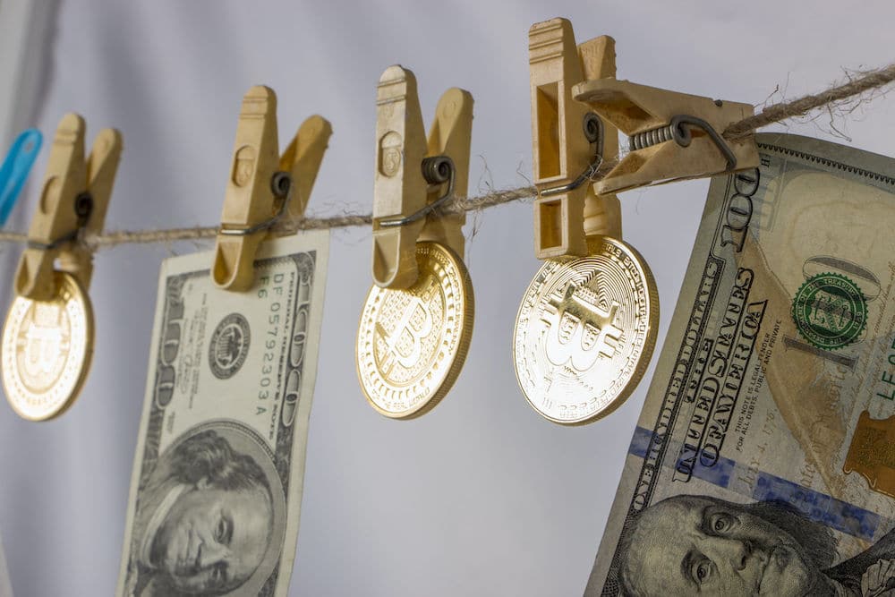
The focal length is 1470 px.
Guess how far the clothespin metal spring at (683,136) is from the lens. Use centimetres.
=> 29.2 centimetres
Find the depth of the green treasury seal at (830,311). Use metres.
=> 0.307 metres
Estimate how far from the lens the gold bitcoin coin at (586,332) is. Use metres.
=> 0.311 metres
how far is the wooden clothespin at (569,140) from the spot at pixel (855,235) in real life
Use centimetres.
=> 6.2 centimetres
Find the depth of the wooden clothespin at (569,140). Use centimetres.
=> 30.8 centimetres
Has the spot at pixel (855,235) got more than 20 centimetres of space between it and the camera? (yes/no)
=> yes
